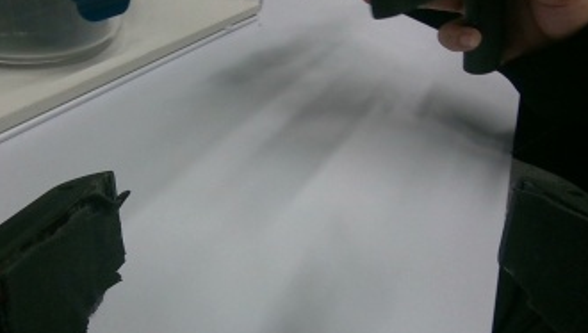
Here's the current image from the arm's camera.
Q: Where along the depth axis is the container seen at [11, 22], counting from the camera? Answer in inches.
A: About 9.4 in
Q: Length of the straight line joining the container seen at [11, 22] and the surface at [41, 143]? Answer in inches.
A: About 3.9 in
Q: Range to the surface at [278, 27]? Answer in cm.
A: About 39.2 cm
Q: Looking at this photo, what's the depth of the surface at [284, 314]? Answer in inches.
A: About 6.9 in
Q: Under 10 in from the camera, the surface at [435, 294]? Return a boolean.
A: True
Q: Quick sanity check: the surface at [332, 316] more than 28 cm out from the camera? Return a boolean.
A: False
